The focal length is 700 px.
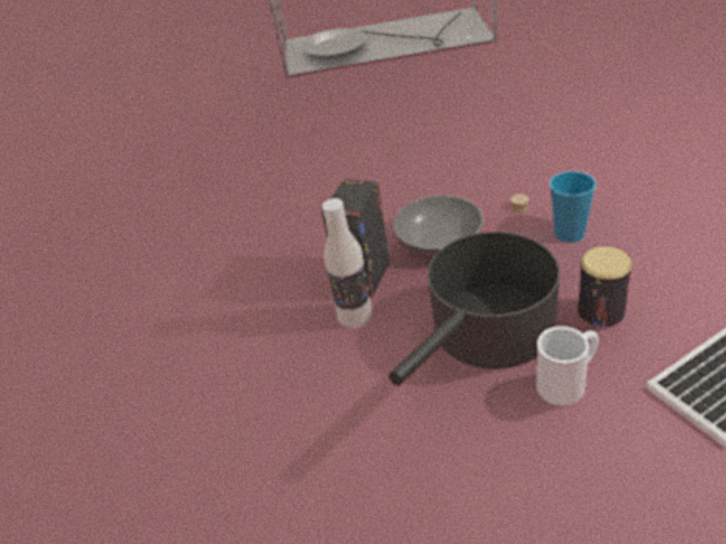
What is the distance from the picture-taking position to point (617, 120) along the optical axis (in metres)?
1.58

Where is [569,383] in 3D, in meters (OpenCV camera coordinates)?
(0.287, 0.154, 0.971)

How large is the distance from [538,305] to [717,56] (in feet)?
3.75

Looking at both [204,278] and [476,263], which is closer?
[476,263]

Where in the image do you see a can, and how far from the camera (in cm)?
(603, 286), 104.6 cm

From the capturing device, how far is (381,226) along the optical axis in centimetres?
123.1

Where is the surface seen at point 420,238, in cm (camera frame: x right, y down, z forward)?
(11.0, -6.4, 133.8)

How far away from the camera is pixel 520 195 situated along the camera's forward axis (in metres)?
1.37

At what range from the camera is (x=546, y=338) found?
3.273 feet

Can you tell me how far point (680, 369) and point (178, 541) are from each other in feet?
2.40

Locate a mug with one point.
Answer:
(563,375)

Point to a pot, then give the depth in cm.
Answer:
[488,289], 120.2 cm

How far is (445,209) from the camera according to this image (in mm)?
1365

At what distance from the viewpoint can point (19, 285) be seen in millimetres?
1412

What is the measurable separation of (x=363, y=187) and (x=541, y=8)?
129.3 cm

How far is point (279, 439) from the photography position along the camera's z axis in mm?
1028

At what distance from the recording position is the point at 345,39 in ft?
6.98

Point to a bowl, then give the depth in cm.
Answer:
(436, 223), 136.4 cm

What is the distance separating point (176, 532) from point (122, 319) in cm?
47.6

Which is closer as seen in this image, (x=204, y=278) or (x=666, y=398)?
(x=666, y=398)

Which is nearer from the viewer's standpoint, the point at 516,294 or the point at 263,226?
the point at 516,294
